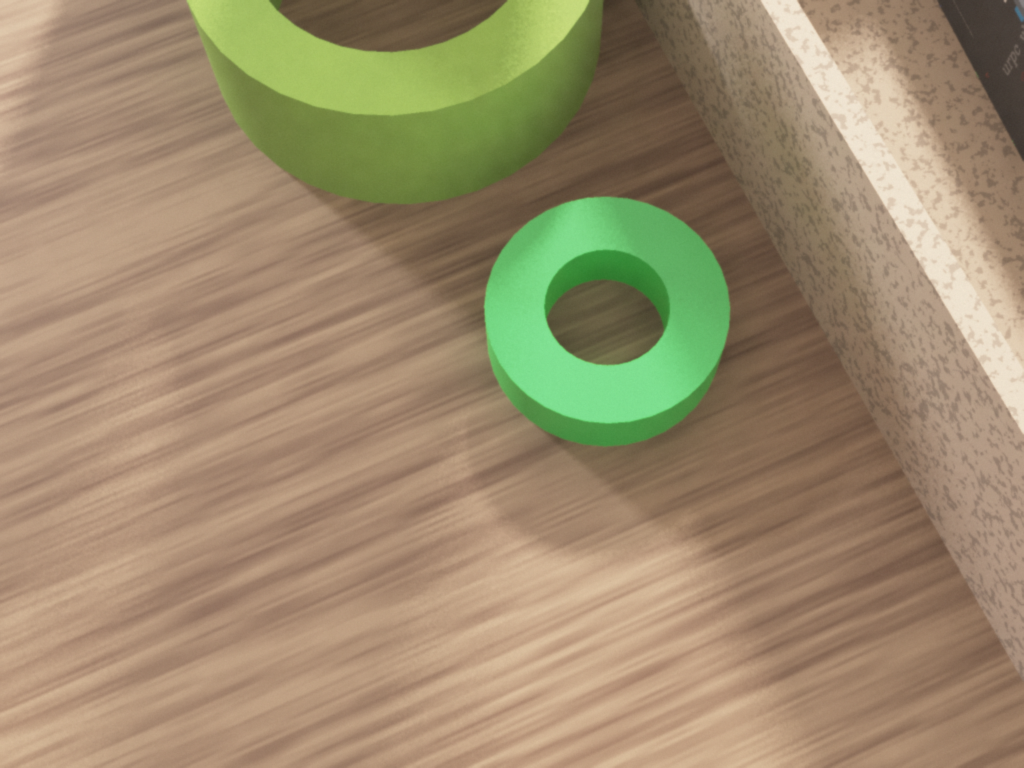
Work out how far pixel <830, 112> is from the camera's viewpoint. Measure in centimeters. Just the number. 34.0
Let me know whether pixel <934, 476> is farther from the camera than 90 cm. no
If I drew a straight line from pixel <695, 274> to pixel <440, 91>, how long would it be? Measure in centimeters. Just the number. 7.9
What is the distance between the camera and pixel <558, 15>? Measure in centimeters. Just the number. 38.2
Not the pixel distance, the real one: how far is pixel <558, 15> from pixel <830, 112>? Measure in centimeters. Just the number. 7.9
Find the distance between pixel <530, 321> and the camera. Measure in centimeters. Just the number. 38.5
Estimate the true distance between pixel <530, 321> and pixel <934, 476>. Measure in centimeters. Just the number. 10.6
Please tell me the depth of pixel <738, 311> as seen from the camera. Measure in centimeters. Just the number. 40.5
